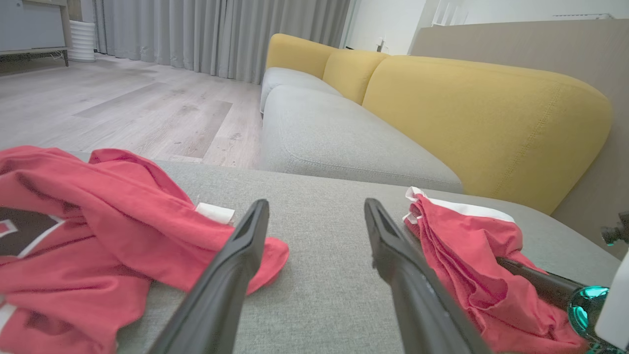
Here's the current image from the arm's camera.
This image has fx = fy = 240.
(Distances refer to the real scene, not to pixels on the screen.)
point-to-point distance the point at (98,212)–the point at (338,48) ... 3691 millimetres
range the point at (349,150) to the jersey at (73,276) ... 567 millimetres
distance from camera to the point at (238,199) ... 283 millimetres
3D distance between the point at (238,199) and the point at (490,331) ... 264 millimetres
